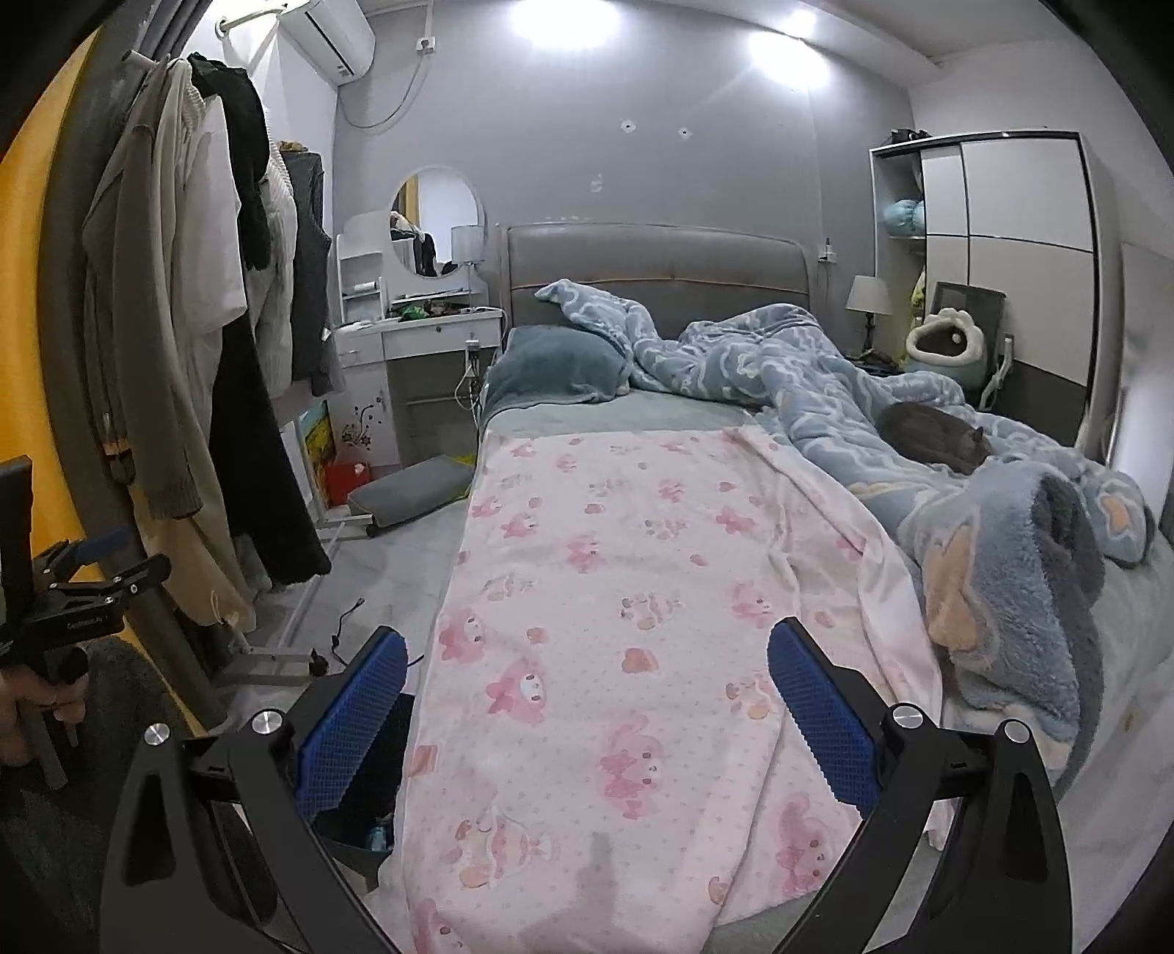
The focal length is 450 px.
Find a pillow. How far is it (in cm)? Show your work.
Pixel: (548, 362)
Edge pixels: (486, 379), (619, 352)
Apparent size = sqrt((619 - 486)**2 + (379 - 352)**2) = 136 px
Real size ~ 38.4 cm
Distance = focal length * real size / apparent size = 450 * 38.4 / 136 = 127.1 cm
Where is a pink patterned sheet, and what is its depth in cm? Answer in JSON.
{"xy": [613, 783], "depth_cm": 23.5}
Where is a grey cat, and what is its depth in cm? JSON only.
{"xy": [927, 435], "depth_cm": 71.9}
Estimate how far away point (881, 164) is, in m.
1.716
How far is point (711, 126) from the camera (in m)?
1.635
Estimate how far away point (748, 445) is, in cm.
73.4
